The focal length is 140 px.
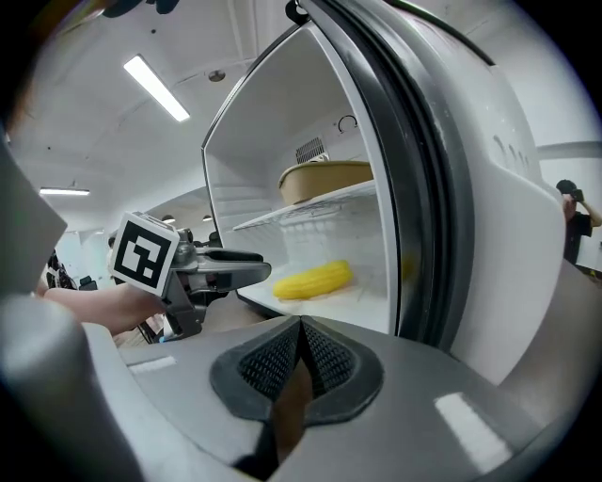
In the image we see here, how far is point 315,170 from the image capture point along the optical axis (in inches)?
7.13

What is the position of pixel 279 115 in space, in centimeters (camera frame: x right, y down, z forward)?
(-5.0, -28.9, 25.8)

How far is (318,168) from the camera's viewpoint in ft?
0.59

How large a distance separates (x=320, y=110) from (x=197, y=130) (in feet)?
11.97

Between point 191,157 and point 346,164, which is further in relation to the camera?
point 191,157

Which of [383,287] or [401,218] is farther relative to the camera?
[383,287]

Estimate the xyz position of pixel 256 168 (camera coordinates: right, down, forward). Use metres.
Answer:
(-0.150, -0.244, 0.429)

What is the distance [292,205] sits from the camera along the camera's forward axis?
21.3 cm

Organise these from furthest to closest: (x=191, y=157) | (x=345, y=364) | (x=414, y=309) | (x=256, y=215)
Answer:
1. (x=191, y=157)
2. (x=256, y=215)
3. (x=414, y=309)
4. (x=345, y=364)

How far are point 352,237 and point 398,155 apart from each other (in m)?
0.29

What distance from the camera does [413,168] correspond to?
57 millimetres

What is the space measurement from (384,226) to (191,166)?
3.72m

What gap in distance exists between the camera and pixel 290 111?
0.25 metres

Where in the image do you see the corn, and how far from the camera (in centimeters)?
[312,280], 25.4 centimeters

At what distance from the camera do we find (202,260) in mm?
150

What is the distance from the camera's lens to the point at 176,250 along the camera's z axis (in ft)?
0.41

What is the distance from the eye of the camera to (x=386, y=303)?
0.19 metres

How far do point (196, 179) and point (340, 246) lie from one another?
11.378 ft
